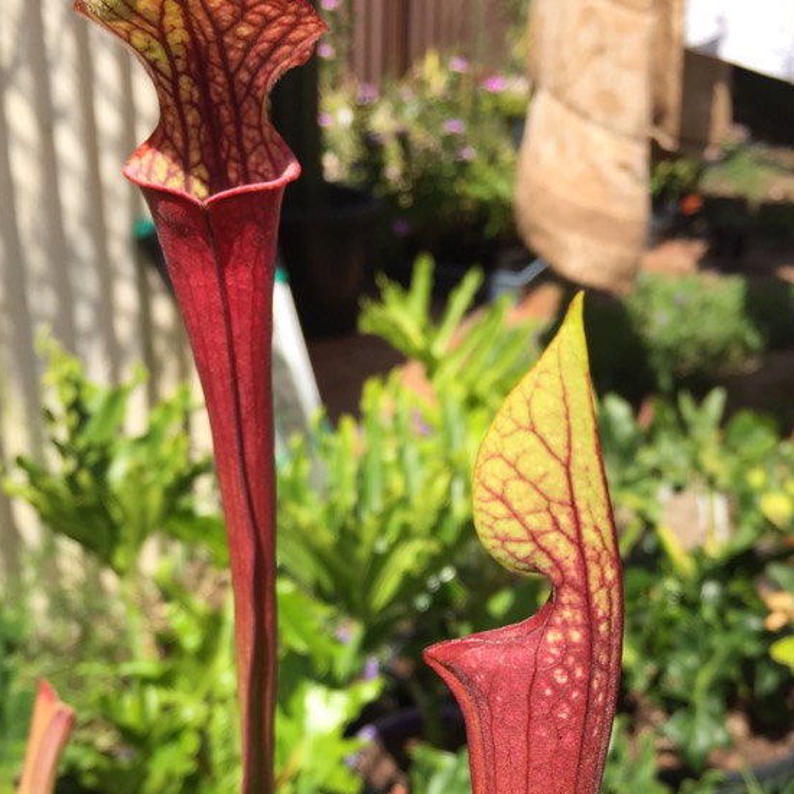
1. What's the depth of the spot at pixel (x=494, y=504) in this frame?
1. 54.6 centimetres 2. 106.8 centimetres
1. 54.6 centimetres
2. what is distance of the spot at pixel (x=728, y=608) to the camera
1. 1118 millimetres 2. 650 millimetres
1. 1118 millimetres
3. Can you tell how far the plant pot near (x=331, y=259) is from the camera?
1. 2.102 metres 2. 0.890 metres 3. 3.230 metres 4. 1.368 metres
1. 2.102 metres
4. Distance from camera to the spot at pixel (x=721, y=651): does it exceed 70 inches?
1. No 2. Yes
1. No
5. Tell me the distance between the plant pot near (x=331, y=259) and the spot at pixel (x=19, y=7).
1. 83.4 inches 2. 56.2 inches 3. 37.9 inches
3. 37.9 inches
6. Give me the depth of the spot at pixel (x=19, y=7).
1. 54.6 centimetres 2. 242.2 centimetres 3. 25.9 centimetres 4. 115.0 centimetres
4. 115.0 centimetres
